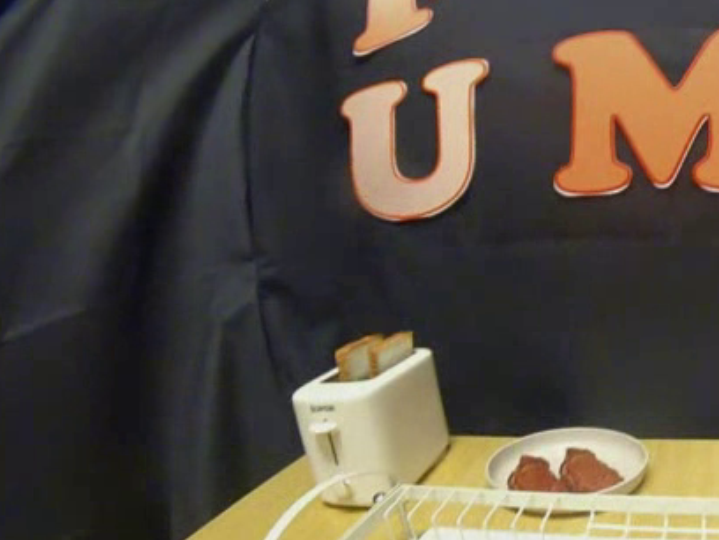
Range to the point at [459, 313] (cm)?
92.3 centimetres
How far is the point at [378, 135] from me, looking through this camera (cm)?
99.4 centimetres
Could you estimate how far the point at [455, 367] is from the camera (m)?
0.936 metres
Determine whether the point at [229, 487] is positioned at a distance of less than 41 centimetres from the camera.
No
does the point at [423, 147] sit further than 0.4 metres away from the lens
Yes
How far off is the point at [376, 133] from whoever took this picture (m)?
0.995 metres
